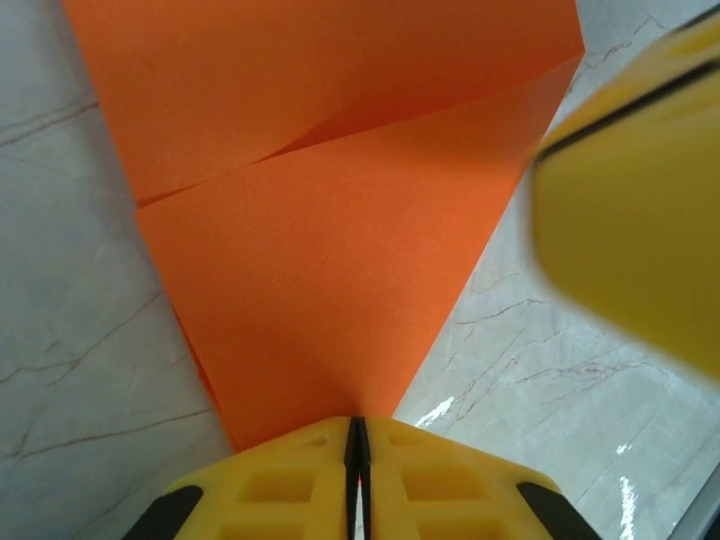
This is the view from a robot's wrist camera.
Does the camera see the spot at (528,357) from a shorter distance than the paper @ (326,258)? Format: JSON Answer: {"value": false}
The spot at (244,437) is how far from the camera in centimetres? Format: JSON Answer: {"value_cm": 8.0}
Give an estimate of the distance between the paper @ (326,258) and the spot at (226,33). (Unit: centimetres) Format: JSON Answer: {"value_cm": 3.9}
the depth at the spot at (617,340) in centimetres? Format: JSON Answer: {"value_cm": 15.8}
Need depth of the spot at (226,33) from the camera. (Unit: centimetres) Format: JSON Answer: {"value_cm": 6.3}
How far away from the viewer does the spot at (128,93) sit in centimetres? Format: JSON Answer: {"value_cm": 5.9}
